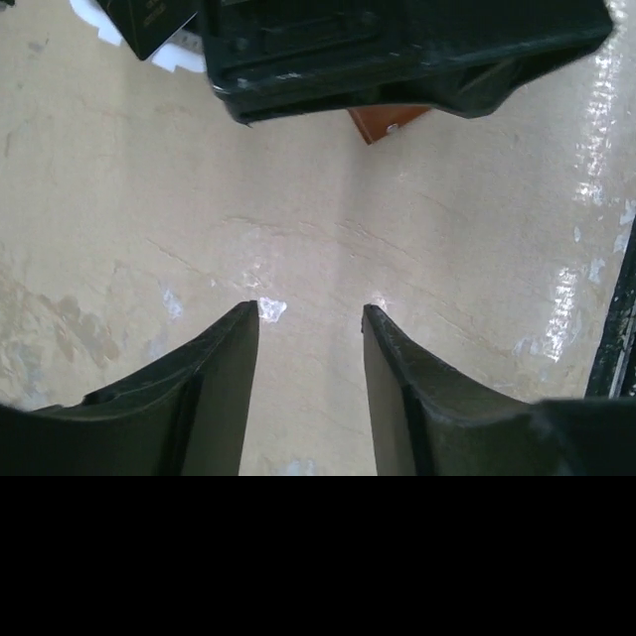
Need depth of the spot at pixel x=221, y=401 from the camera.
Around 0.092 metres
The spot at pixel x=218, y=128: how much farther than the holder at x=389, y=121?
Around 0.037 metres
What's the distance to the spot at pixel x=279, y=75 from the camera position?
Around 0.097 metres
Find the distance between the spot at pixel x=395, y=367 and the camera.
Around 0.087 metres
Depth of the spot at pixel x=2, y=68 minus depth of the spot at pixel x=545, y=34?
Around 0.195 metres
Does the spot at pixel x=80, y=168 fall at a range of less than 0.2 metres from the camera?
No
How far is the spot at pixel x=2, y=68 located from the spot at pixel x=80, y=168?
Around 0.090 metres
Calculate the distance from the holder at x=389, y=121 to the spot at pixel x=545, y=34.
Around 0.123 metres
